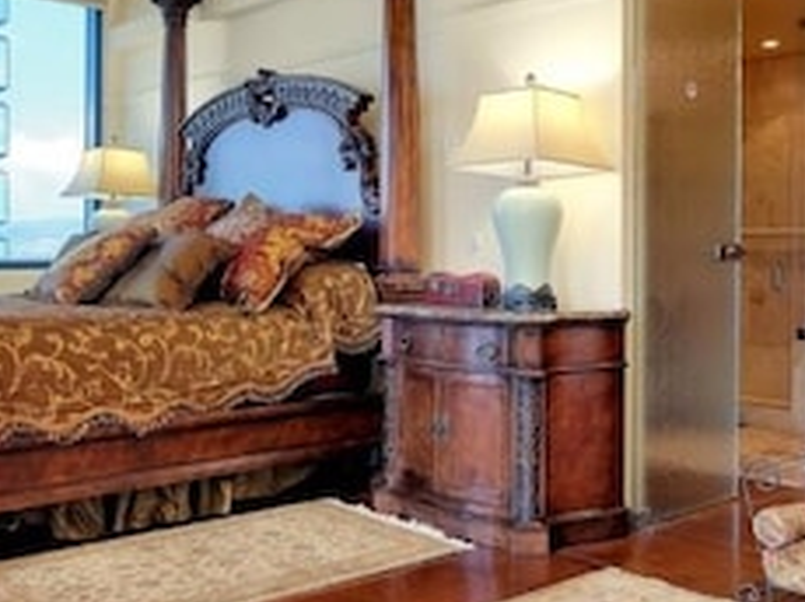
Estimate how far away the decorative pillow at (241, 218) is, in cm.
497.7
